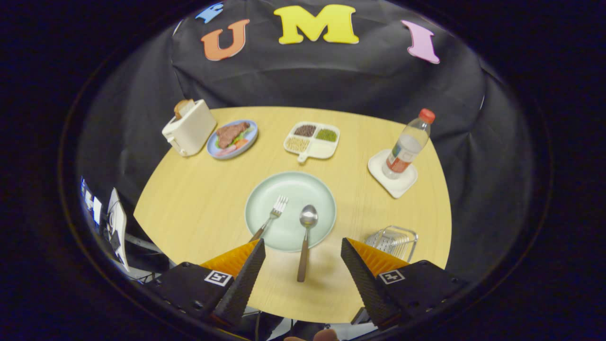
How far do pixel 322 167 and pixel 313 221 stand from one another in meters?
0.174

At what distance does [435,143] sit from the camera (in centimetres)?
63.2

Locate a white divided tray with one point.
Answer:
(328, 151)

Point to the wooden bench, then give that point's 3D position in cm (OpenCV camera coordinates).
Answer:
(189, 208), at (-33.8, 11.7, 32.8)

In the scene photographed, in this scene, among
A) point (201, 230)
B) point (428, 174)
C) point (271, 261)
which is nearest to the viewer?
point (271, 261)

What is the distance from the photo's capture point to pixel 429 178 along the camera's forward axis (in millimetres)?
370

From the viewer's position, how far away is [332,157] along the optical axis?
43.8 centimetres

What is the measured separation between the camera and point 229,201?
0.347m

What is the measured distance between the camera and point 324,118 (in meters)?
0.577

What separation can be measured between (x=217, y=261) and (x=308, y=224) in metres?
0.239

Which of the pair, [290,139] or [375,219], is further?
[290,139]

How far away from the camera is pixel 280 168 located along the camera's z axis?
415 millimetres

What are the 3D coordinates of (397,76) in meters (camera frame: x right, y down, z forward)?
(0.386, -0.476, 0.423)

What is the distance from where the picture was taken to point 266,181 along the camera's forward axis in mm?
358

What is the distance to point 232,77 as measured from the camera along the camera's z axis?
550 mm

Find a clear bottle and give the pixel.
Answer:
(407, 144)

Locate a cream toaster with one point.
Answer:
[189, 129]

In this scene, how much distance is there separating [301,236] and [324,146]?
295 millimetres

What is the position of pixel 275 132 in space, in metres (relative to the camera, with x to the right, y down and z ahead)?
(-0.116, -0.169, 0.525)

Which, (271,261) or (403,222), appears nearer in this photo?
(271,261)

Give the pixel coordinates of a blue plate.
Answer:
(251, 138)

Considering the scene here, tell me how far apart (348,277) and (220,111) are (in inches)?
38.52

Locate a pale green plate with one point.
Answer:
(293, 187)
